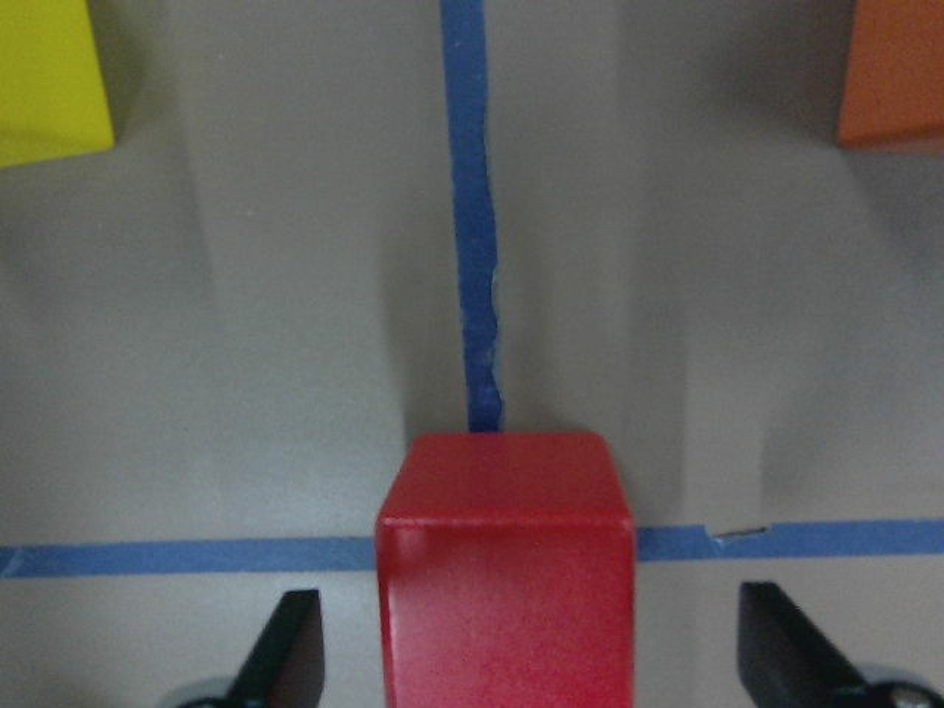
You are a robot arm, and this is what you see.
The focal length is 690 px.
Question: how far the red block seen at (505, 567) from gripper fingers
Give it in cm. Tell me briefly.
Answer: The red block seen at (505, 567) is 3.5 cm away.

